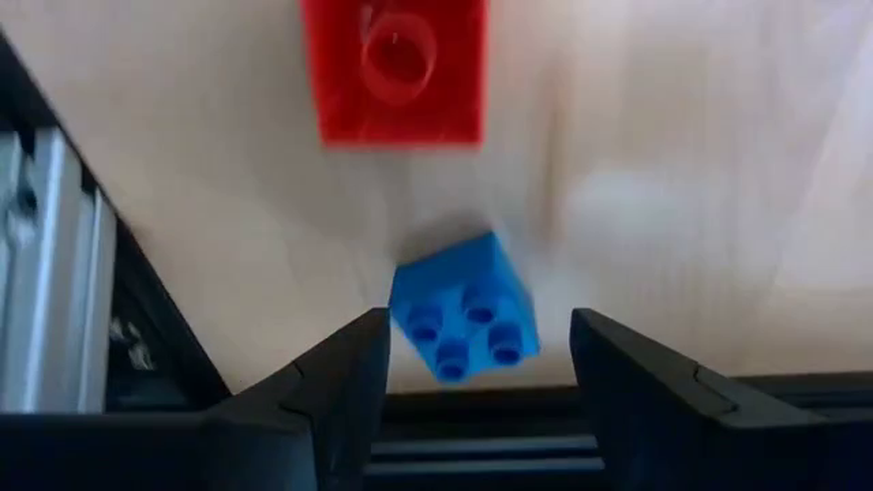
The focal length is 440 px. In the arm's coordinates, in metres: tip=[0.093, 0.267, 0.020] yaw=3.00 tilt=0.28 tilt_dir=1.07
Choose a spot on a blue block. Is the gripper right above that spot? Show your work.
Blue block: at (459, 304)
Spot straight below the gripper: (482, 319)
Error right in the picture: about -0.006 m
Error up in the picture: about 0.003 m
Picture right, in the arm's axes = (cos(yaw), sin(yaw)) = (cos(3.00), sin(3.00)) = (-0.990, 0.141)
Picture up, in the arm's axes = (-sin(yaw), cos(yaw)) = (-0.141, -0.990)
Move = error right * picture right + error up * picture up = -0.006 * (-0.990, 0.141) + 0.003 * (-0.141, -0.990) = (0.006, -0.004) m
Goal = tip + move = (0.093, 0.267) + (0.006, -0.004) = (0.099, 0.263) m
Length of the move = sqrt(0.006^2 + (-0.004)^2) = 0.007 m
Lined up (within 0.02 m)? 0.007 < 0.02, so yes
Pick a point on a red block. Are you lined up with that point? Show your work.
Red block: at (396, 48)
Spot straight below the gripper: (482, 319)
Error right in the picture: about -0.018 m
Error up in the picture: about 0.063 m
Picture right, in the arm's axes = (cos(yaw), sin(yaw)) = (cos(3.00), sin(3.00)) = (-0.990, 0.141)
Picture up, in the arm's axes = (-sin(yaw), cos(yaw)) = (-0.141, -0.990)
Move = error right * picture right + error up * picture up = -0.018 * (-0.990, 0.141) + 0.063 * (-0.141, -0.990) = (0.009, -0.065) m
Goal = tip + move = (0.093, 0.267) + (0.009, -0.065) = (0.102, 0.202) m
Length of the move = sqrt(0.009^2 + (-0.065)^2) = 0.066 m
Lined up (within 0.02 m)? 0.066 >= 0.02, so no
